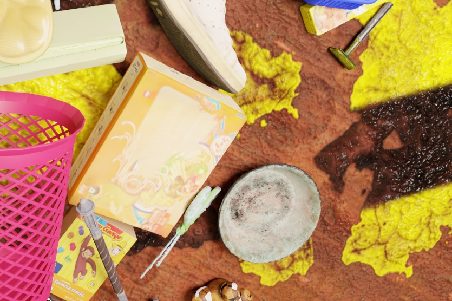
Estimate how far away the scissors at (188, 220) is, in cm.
66.4
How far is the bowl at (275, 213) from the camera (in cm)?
72.5
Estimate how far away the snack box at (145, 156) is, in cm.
62.5
